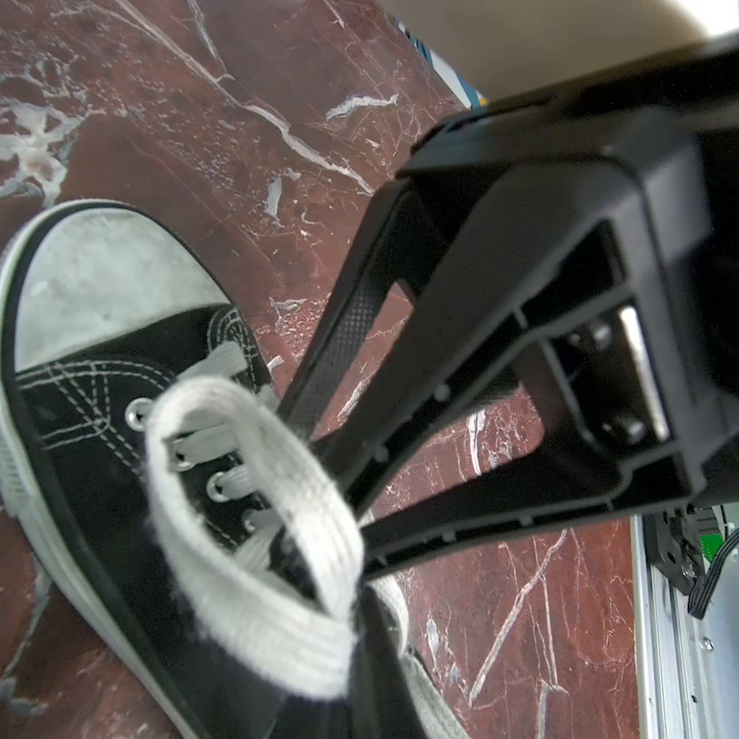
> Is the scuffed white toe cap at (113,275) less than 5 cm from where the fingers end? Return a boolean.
false
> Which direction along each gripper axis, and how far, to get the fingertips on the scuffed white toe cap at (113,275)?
7.5 cm left / 5.2 cm up / 7.1 cm forward
